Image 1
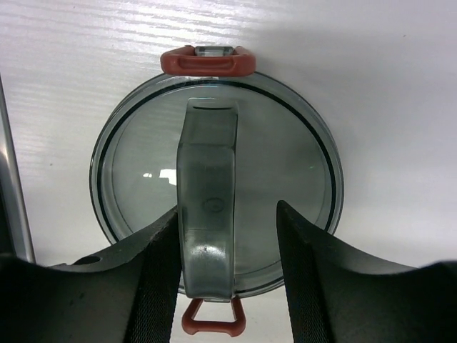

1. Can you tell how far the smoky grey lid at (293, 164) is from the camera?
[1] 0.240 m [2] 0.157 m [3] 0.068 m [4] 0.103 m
2
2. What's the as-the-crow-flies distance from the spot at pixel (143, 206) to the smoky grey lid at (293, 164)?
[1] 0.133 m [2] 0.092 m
2
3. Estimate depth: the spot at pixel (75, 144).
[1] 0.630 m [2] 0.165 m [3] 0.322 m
2
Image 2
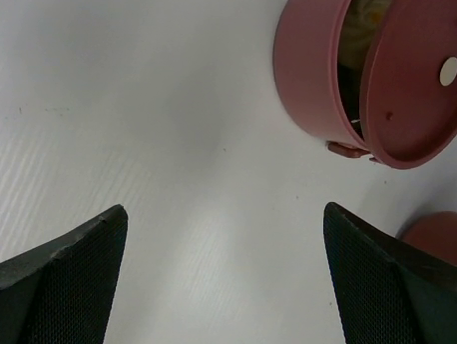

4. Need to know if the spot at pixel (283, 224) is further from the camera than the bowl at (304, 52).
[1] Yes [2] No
1
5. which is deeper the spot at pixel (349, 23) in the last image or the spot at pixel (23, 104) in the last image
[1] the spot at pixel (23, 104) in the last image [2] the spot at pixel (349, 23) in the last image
2
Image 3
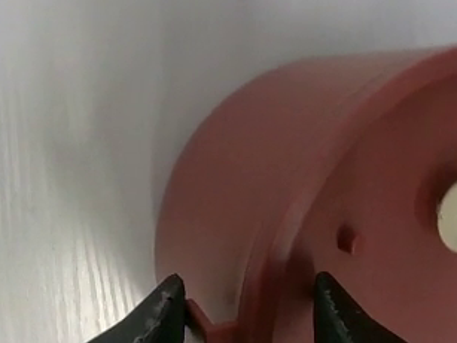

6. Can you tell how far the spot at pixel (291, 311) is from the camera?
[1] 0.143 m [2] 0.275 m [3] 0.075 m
1
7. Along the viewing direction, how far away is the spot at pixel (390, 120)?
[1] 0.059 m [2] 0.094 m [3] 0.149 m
3
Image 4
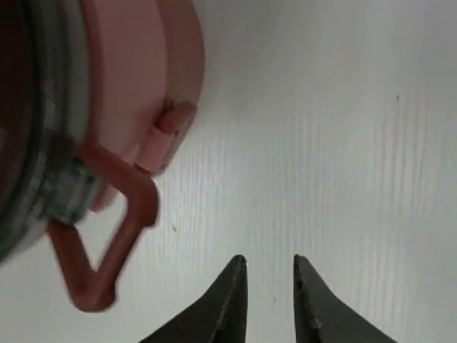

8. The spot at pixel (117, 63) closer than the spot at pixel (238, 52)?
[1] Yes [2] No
1
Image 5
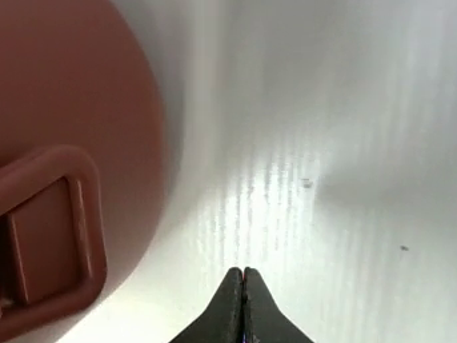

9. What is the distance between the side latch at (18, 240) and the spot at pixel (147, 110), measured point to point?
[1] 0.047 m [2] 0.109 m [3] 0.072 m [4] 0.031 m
3
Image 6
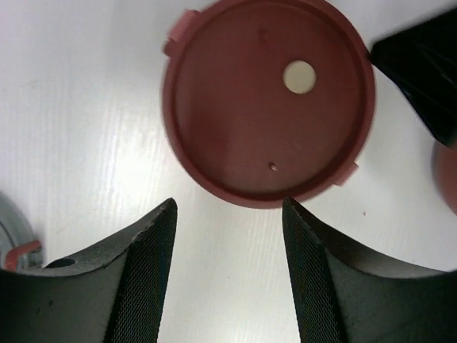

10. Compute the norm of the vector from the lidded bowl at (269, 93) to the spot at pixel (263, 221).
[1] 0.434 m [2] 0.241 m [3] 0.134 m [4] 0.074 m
3
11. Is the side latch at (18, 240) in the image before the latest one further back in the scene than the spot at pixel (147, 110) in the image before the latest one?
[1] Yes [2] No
2
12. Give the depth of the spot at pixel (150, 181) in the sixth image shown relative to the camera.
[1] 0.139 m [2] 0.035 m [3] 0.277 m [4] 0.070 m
3
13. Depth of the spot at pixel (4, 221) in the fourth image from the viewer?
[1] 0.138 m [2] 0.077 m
1
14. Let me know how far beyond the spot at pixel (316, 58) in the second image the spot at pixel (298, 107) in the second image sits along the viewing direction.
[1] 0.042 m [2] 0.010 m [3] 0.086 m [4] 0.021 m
1
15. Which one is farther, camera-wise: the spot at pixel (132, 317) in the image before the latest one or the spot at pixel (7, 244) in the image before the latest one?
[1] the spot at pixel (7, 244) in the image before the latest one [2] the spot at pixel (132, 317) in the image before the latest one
2
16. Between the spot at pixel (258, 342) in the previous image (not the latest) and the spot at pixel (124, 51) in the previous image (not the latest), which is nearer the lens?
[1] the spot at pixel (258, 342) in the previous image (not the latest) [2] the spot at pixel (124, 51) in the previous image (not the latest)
1
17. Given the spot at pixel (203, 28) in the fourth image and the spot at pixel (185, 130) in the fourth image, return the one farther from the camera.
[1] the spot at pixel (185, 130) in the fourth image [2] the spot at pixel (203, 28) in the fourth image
2
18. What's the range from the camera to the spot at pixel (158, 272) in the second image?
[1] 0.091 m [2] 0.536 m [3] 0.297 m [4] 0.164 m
3
